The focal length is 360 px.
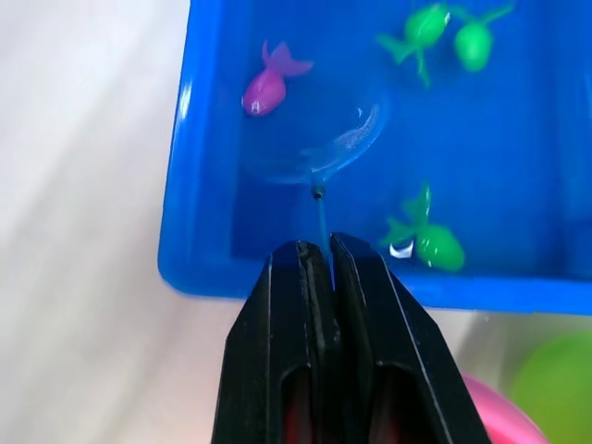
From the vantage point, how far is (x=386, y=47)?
0.186m

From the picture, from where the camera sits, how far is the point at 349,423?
0.203 ft

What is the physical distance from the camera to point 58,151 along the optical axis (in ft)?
0.656

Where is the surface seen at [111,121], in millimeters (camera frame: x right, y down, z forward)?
(-104, -54, 203)

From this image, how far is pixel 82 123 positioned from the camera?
0.667 ft

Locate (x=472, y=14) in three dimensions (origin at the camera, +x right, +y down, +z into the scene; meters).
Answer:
(0.094, -0.108, 0.189)

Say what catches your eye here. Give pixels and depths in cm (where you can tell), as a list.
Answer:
- pink fish (267, 88): 17.3 cm
- green fish (431, 242): 16.2 cm
- net hoop (322, 153)

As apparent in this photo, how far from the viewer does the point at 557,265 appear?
0.172 meters

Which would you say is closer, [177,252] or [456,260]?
[177,252]

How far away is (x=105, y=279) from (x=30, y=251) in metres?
0.044

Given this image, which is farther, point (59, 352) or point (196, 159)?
point (59, 352)

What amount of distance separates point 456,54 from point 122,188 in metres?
0.191

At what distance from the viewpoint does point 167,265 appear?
108 mm

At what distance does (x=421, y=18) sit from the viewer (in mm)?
180

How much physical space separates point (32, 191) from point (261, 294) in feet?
0.623

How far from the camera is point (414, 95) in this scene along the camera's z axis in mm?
182

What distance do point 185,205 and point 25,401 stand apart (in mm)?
153

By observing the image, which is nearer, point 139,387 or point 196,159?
point 196,159
